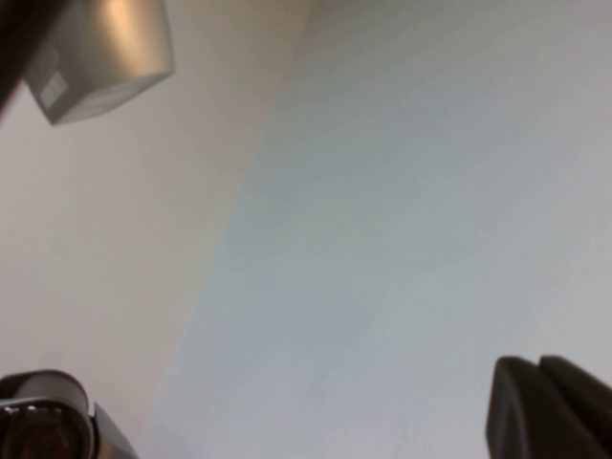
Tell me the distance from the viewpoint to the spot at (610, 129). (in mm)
663
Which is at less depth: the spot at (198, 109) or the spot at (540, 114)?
spot at (540, 114)
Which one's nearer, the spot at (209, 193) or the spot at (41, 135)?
spot at (41, 135)
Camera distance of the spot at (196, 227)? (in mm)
1187
